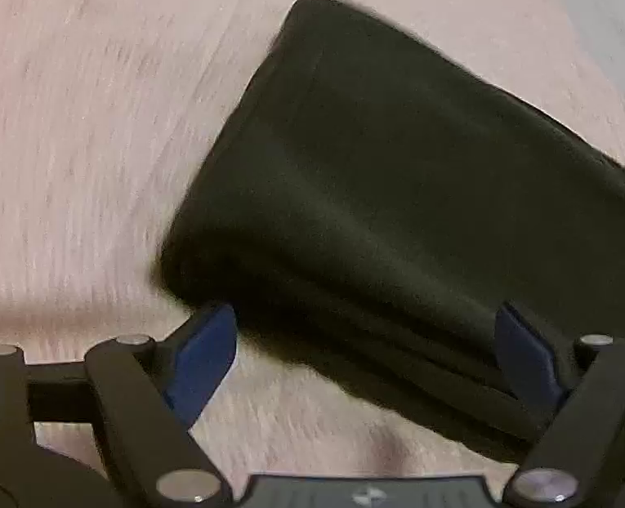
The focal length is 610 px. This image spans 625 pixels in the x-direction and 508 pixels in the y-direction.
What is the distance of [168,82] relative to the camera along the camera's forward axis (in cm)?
24.8

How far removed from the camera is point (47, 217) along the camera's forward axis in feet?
0.613

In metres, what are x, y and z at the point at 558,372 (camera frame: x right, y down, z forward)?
(0.040, 0.021, 0.094)

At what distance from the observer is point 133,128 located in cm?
22.5

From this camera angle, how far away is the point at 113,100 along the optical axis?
0.229 meters

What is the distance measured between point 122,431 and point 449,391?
5.64 inches

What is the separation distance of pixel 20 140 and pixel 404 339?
14.8cm

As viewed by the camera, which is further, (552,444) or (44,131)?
(44,131)

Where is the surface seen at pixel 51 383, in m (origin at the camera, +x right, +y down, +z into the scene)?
(-0.043, 0.022, 0.093)

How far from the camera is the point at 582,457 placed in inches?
2.64

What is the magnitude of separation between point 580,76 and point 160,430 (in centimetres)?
49.2

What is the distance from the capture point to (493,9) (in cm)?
46.7

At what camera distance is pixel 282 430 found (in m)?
0.181

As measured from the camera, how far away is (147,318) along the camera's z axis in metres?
0.183

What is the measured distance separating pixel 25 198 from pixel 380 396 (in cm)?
13.4

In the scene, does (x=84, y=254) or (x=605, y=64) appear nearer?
(x=84, y=254)

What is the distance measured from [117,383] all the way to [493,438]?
155 millimetres

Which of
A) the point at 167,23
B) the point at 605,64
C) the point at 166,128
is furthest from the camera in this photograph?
the point at 605,64

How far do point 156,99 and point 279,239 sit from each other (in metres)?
0.094

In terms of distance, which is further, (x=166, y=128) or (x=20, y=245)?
(x=166, y=128)

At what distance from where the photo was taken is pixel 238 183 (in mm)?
197

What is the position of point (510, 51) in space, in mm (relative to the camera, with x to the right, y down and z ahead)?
(149, -152, 429)

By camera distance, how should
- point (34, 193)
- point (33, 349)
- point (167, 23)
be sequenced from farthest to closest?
point (167, 23) → point (34, 193) → point (33, 349)
